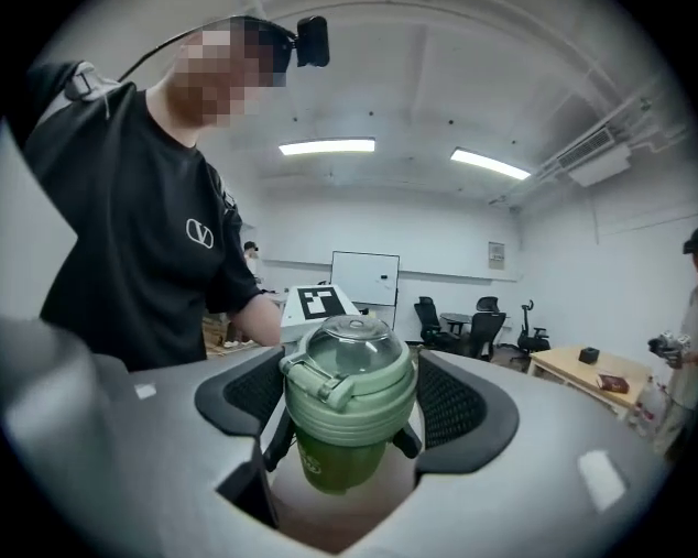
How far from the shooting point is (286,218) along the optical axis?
337.7 cm

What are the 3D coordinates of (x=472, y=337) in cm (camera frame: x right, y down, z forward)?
(149.2, 71.9, 169.0)

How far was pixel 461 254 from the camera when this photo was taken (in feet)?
9.77

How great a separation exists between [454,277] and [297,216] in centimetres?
350.6

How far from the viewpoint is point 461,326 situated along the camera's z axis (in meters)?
2.68

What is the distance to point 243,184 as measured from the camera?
2.73 metres

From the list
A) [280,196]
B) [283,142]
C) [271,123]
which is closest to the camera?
[271,123]

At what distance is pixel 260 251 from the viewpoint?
345.6 cm

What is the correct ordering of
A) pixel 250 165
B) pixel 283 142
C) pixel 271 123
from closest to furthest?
1. pixel 271 123
2. pixel 283 142
3. pixel 250 165

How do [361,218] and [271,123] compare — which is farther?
[361,218]

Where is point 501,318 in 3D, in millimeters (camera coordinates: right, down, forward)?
(1843, 500, 1578)

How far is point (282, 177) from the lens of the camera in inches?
119.27

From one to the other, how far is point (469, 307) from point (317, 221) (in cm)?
362.8

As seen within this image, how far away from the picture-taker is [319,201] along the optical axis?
10.807 ft

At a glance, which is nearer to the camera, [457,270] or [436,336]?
[436,336]

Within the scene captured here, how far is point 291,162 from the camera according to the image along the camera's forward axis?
259.4cm

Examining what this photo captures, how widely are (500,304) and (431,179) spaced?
303.0cm

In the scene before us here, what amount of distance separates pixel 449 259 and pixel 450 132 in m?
2.24

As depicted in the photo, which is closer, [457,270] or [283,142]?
[283,142]

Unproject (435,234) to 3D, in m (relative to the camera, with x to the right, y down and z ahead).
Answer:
(1.735, -0.873, 3.045)

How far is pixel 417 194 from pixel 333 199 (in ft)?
5.86

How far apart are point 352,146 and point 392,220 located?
172.0 centimetres

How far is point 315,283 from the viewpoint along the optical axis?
10.937 feet
